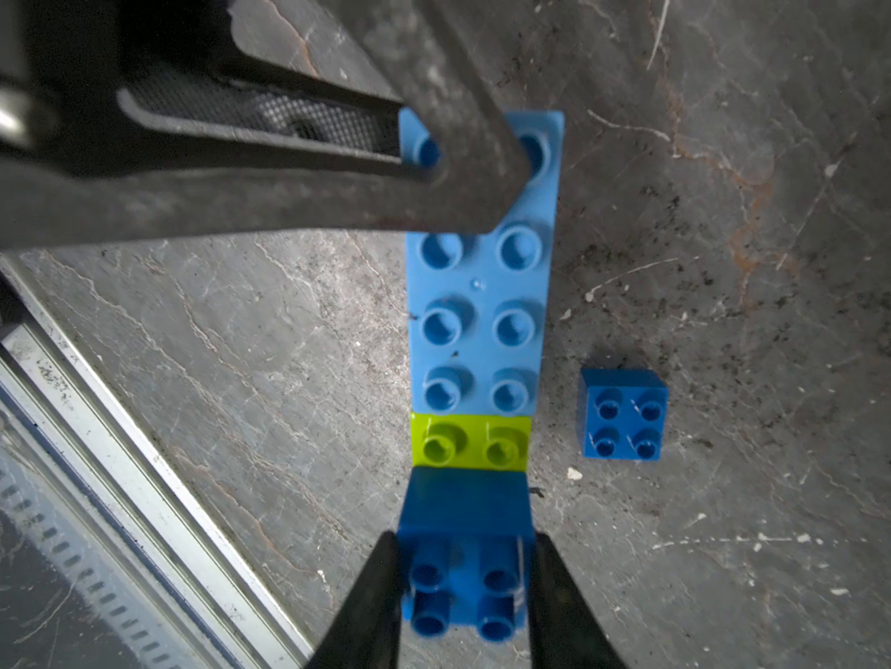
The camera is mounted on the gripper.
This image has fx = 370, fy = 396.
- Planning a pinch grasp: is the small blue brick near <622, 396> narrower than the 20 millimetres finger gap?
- No.
